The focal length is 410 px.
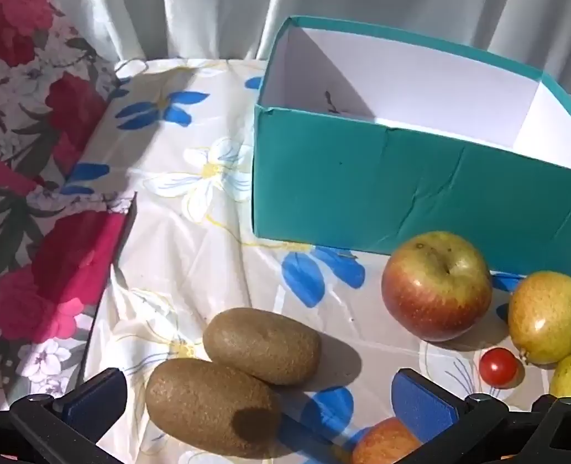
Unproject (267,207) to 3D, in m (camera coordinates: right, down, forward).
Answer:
(-0.013, -0.017, 0.289)

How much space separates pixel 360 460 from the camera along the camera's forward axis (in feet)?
0.551

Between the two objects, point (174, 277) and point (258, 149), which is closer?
point (258, 149)

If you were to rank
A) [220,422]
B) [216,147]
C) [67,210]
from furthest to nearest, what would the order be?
[216,147] → [67,210] → [220,422]

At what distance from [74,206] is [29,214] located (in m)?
0.042

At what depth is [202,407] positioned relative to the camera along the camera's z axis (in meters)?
0.185

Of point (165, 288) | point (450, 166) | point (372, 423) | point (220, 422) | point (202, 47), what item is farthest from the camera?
point (202, 47)

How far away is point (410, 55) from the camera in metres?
0.389

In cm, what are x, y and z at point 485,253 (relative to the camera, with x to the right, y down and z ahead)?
(15.4, 1.4, 29.2)

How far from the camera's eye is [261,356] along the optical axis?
208 millimetres

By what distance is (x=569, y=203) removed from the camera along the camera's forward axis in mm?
245

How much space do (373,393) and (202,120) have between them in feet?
1.042

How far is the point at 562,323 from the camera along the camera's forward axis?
21.8 centimetres

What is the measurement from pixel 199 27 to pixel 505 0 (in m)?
0.451

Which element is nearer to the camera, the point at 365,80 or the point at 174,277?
the point at 174,277

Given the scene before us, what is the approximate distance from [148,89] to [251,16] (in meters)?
0.168

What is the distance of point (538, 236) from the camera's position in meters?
0.272

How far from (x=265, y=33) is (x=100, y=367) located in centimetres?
46.2

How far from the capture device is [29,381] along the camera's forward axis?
0.694 ft

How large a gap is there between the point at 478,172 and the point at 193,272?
8.01 inches

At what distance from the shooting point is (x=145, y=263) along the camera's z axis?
28.7cm

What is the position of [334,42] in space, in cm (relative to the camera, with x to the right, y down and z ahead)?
(5.2, -19.5, 39.1)
